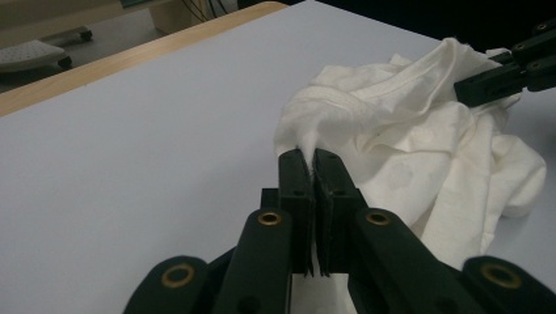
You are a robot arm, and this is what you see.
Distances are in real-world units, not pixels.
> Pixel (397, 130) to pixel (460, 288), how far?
15 centimetres
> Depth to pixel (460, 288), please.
5 centimetres
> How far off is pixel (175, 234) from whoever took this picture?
19 centimetres
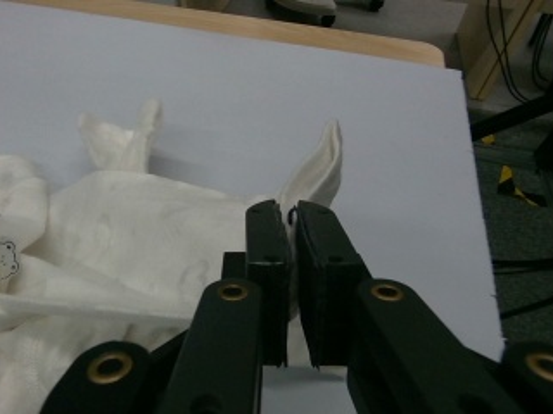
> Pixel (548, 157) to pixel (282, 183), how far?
124 centimetres
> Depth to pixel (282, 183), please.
26 centimetres
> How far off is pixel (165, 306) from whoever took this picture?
17 centimetres
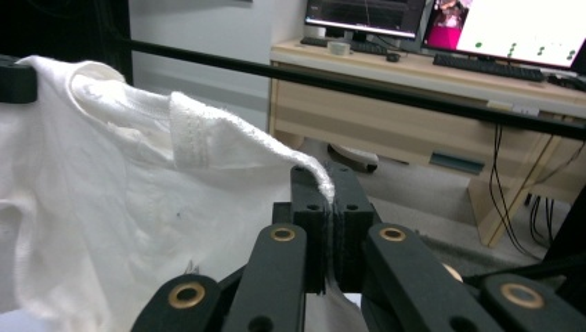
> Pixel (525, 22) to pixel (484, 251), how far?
100 centimetres
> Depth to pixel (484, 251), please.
138 centimetres
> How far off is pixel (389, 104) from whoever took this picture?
131 centimetres
